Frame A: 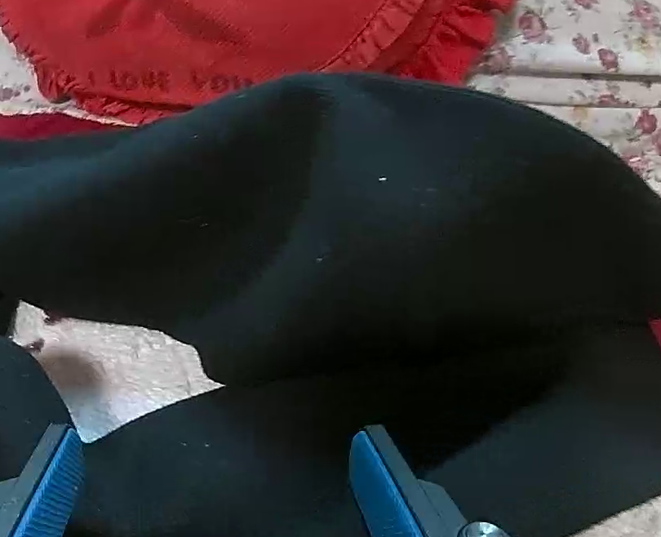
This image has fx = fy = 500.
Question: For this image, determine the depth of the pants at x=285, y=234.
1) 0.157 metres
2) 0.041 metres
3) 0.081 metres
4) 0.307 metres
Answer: 1

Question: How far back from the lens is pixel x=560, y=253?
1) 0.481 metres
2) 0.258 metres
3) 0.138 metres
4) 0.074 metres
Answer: 3

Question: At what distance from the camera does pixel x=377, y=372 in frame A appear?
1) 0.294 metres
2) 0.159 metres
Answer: 2

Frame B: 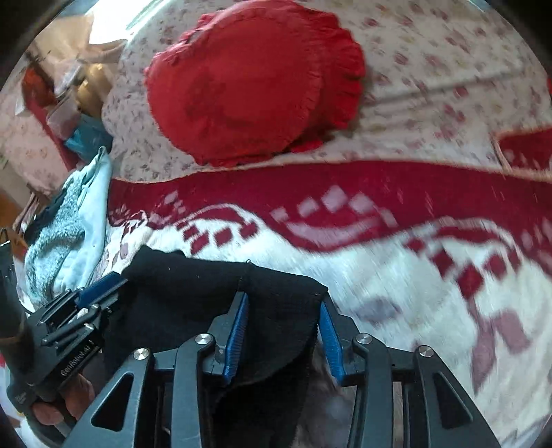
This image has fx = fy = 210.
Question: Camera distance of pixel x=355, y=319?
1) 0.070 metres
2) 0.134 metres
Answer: 2

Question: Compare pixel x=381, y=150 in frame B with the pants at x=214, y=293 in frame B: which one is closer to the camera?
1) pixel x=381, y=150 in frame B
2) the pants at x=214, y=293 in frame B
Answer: 2

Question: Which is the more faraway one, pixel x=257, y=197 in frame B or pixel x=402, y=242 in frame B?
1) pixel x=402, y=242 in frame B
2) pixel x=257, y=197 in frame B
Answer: 2

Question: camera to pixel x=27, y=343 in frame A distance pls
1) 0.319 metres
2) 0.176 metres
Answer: 2

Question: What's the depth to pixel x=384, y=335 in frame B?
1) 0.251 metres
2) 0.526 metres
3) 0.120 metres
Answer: 3

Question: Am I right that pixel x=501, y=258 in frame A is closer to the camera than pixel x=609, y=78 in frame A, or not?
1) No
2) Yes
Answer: 2

